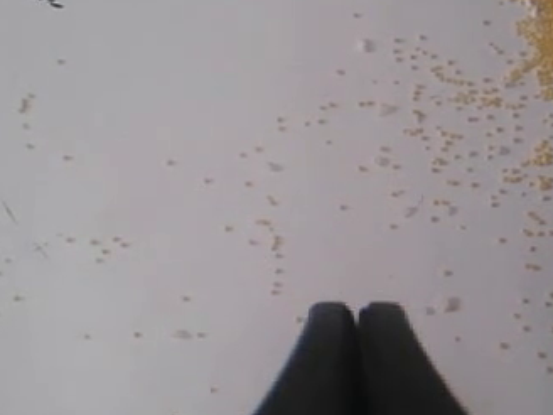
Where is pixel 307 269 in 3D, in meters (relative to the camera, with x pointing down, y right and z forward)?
(0.019, 0.010, 0.254)

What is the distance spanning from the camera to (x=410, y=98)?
0.835 ft

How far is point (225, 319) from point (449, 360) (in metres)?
0.07

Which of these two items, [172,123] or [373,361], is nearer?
[373,361]

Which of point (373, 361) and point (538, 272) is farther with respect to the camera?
point (538, 272)

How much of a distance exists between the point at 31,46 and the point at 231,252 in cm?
9.3

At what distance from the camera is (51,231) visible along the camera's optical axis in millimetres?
264

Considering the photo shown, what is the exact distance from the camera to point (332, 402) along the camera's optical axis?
0.09 meters

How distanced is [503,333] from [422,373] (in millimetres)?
160

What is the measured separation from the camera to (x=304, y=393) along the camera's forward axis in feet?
0.30

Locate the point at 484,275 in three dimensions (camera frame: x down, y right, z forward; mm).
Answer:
(21, 63, 247)

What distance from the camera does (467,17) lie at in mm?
255

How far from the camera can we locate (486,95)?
0.826 ft

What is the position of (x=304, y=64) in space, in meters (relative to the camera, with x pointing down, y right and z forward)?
(-0.045, 0.009, 0.259)

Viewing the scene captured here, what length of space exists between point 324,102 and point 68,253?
9.1 centimetres

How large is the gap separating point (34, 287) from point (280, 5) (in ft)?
0.38

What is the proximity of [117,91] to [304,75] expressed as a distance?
0.06m

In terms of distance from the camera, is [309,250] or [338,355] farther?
[309,250]

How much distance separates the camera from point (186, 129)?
26.2 centimetres

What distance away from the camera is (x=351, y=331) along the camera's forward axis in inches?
4.18

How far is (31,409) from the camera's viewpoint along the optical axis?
0.26 metres
